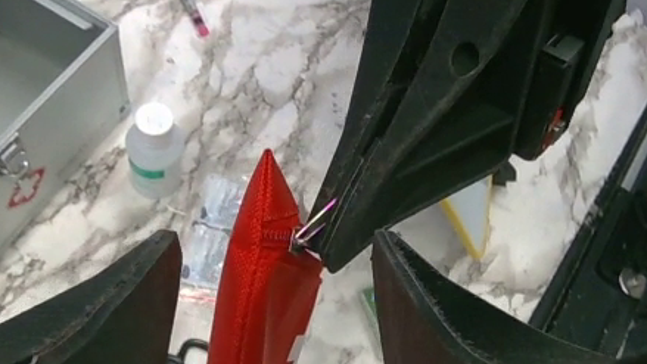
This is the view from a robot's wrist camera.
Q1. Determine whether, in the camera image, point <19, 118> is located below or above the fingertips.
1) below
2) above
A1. 2

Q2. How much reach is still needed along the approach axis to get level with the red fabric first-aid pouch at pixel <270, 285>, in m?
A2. 0.006 m

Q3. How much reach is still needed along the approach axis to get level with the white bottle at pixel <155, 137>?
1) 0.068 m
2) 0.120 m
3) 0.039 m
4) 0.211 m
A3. 4

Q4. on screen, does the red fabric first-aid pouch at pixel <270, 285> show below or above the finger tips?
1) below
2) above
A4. 1

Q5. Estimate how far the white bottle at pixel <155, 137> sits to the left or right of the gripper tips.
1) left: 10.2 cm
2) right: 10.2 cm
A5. 1

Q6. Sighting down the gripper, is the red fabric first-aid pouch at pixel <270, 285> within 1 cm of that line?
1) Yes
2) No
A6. 2

